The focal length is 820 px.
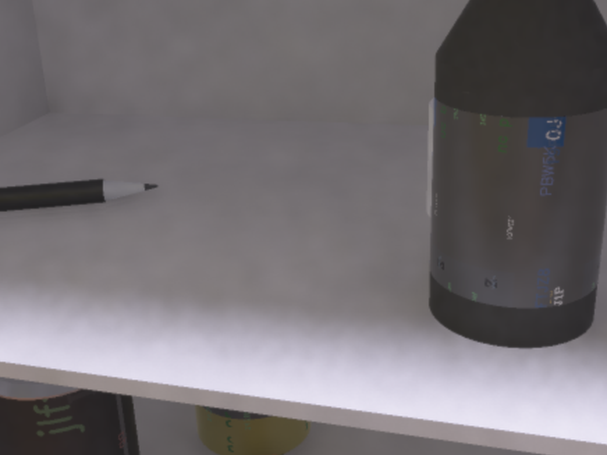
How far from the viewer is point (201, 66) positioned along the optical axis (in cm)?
53.8

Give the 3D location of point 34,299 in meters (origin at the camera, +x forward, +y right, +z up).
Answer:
(0.316, -0.105, -0.028)

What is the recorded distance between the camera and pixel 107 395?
1.165 ft

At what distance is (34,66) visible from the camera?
0.559 meters

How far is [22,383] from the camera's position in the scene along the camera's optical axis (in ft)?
1.114

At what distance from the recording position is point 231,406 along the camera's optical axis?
25.7 cm

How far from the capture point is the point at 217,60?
534 millimetres

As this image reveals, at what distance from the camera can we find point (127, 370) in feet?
0.880

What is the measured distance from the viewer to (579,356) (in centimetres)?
26.9

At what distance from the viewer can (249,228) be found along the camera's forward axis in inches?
14.72
